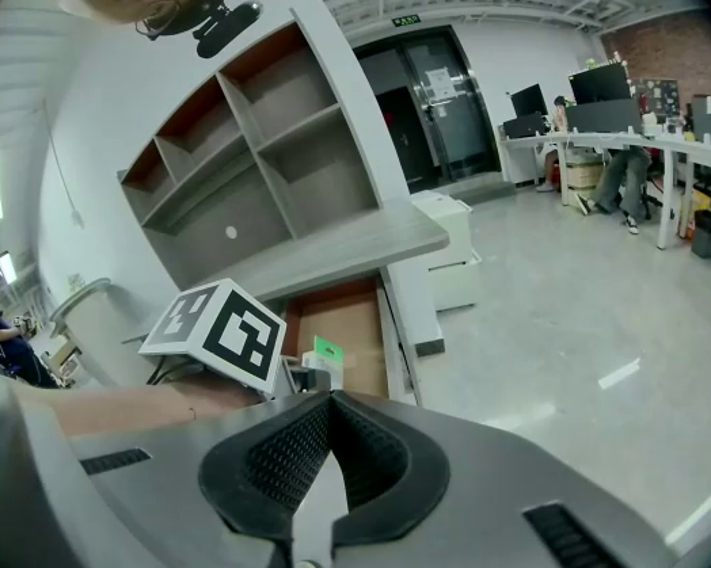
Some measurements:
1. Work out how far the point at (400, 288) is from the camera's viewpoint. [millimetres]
781
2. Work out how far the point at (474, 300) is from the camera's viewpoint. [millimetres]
1062
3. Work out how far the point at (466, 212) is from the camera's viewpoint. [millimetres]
845
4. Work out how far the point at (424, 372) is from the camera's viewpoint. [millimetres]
853
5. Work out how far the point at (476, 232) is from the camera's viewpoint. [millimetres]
1835
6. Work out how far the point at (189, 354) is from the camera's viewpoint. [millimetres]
91
